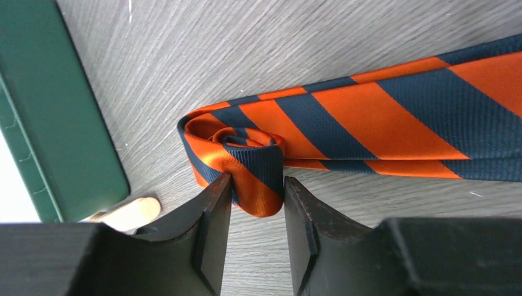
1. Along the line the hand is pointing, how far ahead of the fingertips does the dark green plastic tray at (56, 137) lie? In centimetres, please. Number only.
12.4
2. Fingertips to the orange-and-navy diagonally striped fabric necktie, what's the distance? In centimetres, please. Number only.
8.5
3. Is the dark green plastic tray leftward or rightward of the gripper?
left
